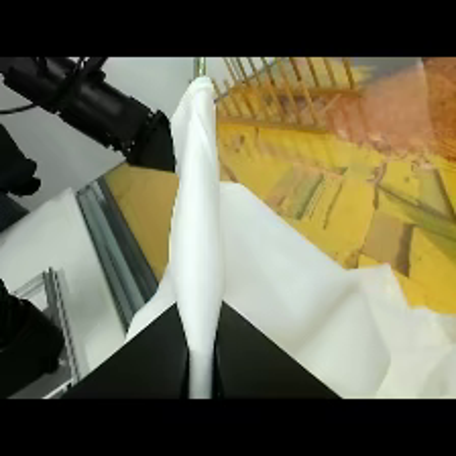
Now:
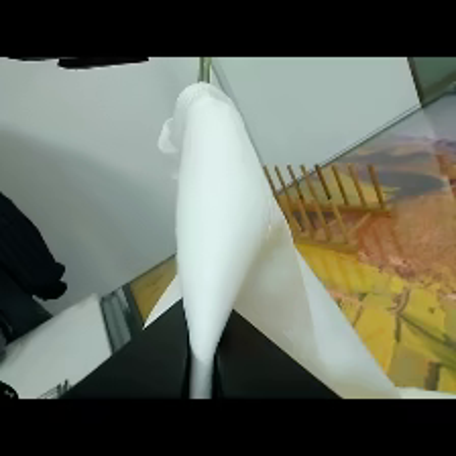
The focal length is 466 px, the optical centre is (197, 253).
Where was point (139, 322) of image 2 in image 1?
[116, 211]
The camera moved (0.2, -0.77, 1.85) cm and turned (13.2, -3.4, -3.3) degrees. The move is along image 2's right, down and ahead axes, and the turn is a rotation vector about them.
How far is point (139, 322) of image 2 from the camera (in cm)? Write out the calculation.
Match in image 1: (116, 211)
Lens distortion: small
With the camera's turn undone = (116, 211) rotated by (-13.2, 3.4, 3.3) degrees = (143, 315)
Disparity in y = 315 - 322 = -7 px, too small to triangulate
Estimated depth ≈ 95.1 cm
